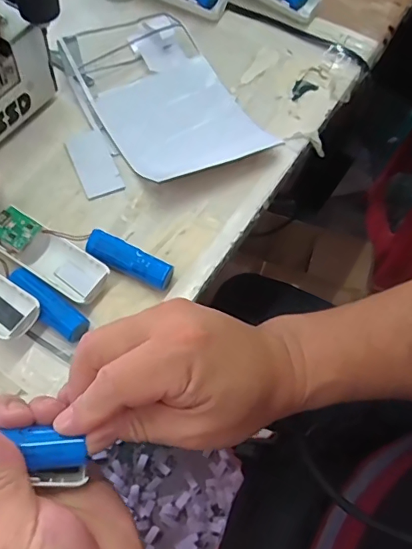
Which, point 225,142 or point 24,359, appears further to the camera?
point 225,142

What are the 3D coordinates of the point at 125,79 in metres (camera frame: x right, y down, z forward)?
(-0.084, -0.198, 0.504)

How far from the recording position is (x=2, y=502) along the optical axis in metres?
0.207

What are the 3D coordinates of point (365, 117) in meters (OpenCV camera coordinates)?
(0.453, -0.446, 1.450)

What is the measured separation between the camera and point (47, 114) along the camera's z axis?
1.572 feet

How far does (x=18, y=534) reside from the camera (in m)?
0.198

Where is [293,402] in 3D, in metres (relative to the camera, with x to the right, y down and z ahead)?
(0.049, 0.073, 0.267)

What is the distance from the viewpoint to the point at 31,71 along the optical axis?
0.447 m

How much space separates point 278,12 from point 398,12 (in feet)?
0.457

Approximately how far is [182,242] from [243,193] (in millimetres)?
77

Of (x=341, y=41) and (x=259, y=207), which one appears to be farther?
(x=341, y=41)

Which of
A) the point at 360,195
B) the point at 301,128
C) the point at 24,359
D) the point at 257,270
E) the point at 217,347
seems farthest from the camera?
the point at 360,195

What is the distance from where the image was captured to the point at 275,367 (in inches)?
9.91

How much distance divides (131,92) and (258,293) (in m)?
0.304

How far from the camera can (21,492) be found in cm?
21.3

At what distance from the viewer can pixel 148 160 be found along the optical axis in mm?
448

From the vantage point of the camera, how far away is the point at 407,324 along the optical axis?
28.7cm

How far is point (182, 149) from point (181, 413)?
28.8 centimetres

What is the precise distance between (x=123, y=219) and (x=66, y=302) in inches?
3.95

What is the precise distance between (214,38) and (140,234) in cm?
27.3

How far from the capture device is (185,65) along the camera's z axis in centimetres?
50.9

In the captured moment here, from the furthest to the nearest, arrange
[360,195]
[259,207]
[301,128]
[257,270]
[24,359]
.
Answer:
[360,195] → [257,270] → [301,128] → [259,207] → [24,359]

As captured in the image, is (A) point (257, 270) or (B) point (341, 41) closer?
(B) point (341, 41)
